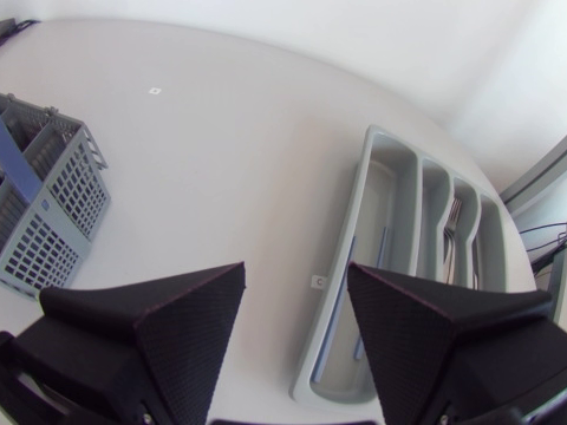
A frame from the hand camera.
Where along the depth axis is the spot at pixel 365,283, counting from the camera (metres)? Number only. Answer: 0.099
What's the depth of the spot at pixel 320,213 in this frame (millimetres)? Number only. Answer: 332
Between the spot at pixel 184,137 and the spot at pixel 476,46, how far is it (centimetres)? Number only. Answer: 63.4
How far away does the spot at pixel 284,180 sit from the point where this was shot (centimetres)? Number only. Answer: 34.4
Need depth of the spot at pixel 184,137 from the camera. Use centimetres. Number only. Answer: 33.9
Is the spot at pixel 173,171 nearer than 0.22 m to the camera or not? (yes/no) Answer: No
